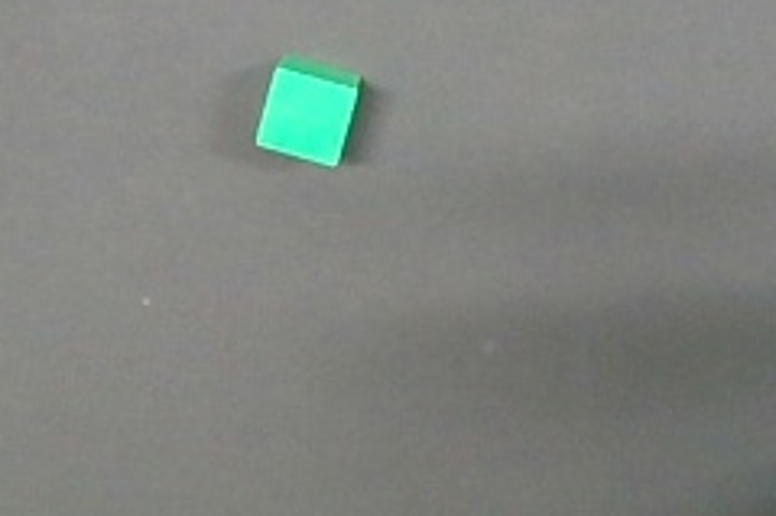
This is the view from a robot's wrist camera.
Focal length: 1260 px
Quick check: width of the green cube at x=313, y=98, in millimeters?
approx. 35 mm

